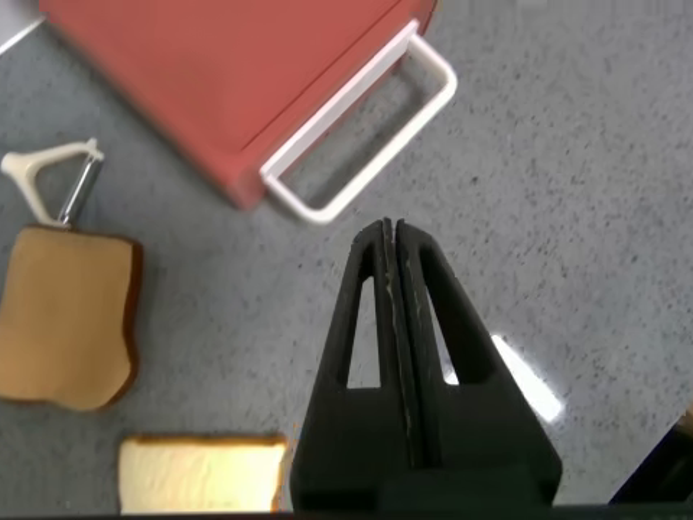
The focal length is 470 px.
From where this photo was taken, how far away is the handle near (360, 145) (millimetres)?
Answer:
around 358 mm
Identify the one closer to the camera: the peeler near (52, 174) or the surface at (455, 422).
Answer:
the surface at (455, 422)
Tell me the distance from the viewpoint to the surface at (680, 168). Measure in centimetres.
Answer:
around 37.3 cm
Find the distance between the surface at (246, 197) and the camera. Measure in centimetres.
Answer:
around 30.9 cm
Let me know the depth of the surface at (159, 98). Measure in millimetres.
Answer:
around 280 mm
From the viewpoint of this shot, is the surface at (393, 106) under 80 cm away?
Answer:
yes
